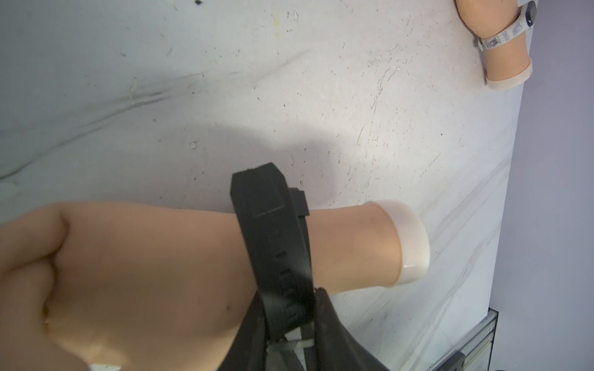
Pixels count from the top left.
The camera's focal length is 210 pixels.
The watch sideways from the fingers: how far (cm)? Just the number. Use signs: + is left.

-28.5

In the wrist-mounted camera's frame, is an up or a down shift needed to point at the watch?

up

How far should I advance the hand so its fingertips are level with the watch (cm)? Just the number.

24.7

